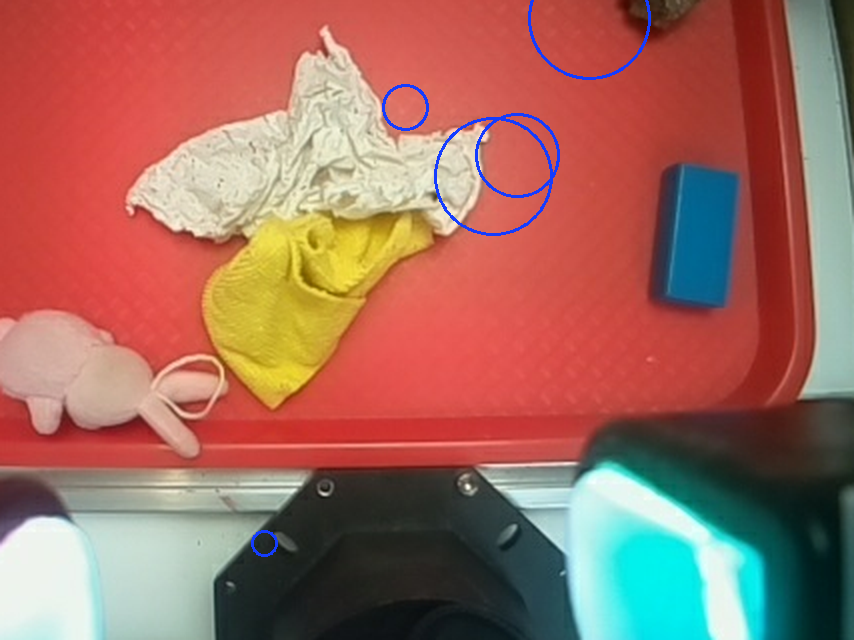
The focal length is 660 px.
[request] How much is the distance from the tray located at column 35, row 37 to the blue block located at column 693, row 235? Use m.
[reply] 0.331
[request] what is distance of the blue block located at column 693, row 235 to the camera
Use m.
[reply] 0.303
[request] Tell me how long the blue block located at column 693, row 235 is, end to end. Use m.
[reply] 0.068
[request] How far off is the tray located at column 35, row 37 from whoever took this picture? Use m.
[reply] 0.319
